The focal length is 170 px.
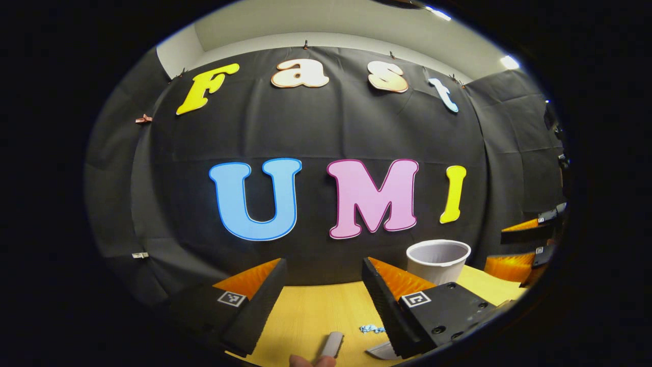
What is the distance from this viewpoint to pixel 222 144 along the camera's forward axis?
1.620ft

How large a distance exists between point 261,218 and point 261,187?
4.82 inches

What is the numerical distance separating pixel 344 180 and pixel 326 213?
143mm

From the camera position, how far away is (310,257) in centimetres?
56.5

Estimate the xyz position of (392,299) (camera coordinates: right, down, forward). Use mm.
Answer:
(41, 77, 70)

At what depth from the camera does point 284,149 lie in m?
0.527

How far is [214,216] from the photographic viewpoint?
501mm

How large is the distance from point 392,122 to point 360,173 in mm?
281

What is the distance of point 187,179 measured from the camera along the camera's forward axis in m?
0.484

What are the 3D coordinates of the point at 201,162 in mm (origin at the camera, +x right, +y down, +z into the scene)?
(-473, -108, 487)

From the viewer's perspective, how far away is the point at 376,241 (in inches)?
22.79

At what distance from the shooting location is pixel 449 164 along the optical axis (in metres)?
0.584

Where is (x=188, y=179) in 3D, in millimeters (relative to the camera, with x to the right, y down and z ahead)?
(-554, -39, 485)

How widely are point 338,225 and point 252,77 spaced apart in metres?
0.780

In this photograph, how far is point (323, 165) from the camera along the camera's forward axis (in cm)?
54.6

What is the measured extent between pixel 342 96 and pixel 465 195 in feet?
2.582

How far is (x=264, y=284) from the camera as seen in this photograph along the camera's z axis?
3.63 inches

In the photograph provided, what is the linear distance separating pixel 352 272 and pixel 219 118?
89.0cm
